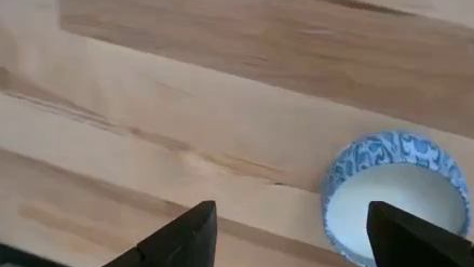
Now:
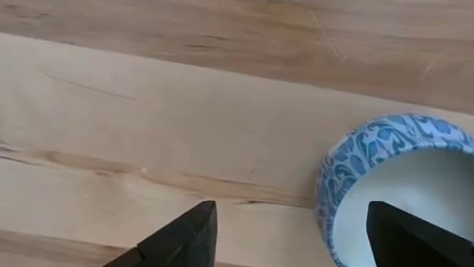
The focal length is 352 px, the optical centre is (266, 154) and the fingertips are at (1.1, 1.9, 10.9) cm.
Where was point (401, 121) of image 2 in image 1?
[389, 138]
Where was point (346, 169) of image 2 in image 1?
[341, 170]
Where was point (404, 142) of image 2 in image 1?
[385, 156]
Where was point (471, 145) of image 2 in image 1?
[440, 164]
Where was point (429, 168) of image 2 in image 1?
[401, 178]
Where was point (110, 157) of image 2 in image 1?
[178, 137]
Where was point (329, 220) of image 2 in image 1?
[324, 206]
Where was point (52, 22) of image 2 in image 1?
[146, 39]
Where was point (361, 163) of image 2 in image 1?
[351, 168]
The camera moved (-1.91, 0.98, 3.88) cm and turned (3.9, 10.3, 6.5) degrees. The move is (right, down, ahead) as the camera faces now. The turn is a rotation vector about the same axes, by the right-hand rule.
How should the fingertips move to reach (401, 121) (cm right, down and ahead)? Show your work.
In image 1: (389, 138)
Lens distortion: small
Without the rotation = (389, 138) rotated by (-3.9, -10.3, -6.5) degrees = (320, 152)
Shift in x = 320 - 401 = -81 px
Pixels from centre = 320 - 266 = 54 px
Depth = (focal length * move right - pixels from centre * move ahead) / shift = (352 * (-1.91) - 54 * 3.88) / (-81) = (-672.32 - 209.52) / (-81) = -881.84 / (-81) = 10.9 cm
Right of the camera = (x - centre x) * depth / focal length = (401 - 266) * 10.9 / 352 = 4.2 cm
Down from the camera = (y - centre y) * depth / focal length = (121 - 154) * 10.9 / 352 = -1.0 cm
Offset = (right, down, depth) - fingertips = (4.2, -1.0, 10.9) - (1.1, 1.9, 10.9) = (3.1, -2.9, 0.0) cm
Is that point where the fingertips would close? no
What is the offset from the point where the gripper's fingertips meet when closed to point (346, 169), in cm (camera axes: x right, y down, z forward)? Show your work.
In image 1: (341, 170)
Lens distortion: small
Without the rotation = (341, 170) rotated by (-3.9, -10.3, -6.5) degrees = (280, 189)
Shift in x = 280 - 346 = -66 px
Pixels from centre = 280 - 266 = 14 px
Depth = (focal length * move right - pixels from centre * move ahead) / shift = (352 * (-1.91) - 14 * 3.88) / (-66) = (-672.32 - 54.32) / (-66) = -726.64 / (-66) = 11.0 cm
Right of the camera = (x - centre x) * depth / focal length = (346 - 266) * 11.0 / 352 = 2.5 cm
Down from the camera = (y - centre y) * depth / focal length = (169 - 154) * 11.0 / 352 = 0.5 cm
Offset = (right, down, depth) - fingertips = (2.5, 0.5, 11.0) - (1.1, 1.9, 10.9) = (1.4, -1.4, 0.1) cm
Is that point where the fingertips would close? maybe
